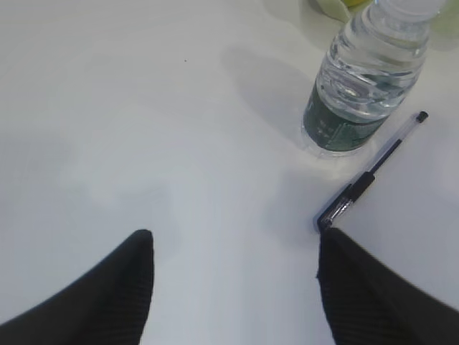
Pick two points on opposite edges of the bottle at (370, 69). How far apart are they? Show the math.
Real span ≈ 5.4 cm
Edges: (327, 52), (412, 85)
Span in the image = √((412 − 327)² + (85 − 52)²) = 91 px
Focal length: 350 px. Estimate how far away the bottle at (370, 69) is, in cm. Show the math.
Depth = focal length × real span ÷ span in the image = 350 × 5.4 ÷ 91 = 20.8 cm
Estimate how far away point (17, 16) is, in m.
0.385
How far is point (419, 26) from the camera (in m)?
0.178
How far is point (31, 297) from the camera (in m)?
0.285
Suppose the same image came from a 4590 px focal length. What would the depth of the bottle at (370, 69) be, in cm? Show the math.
Depth = focal length × real span ÷ span in the image = 4590 × 5.4 ÷ 91 = 272.4 cm
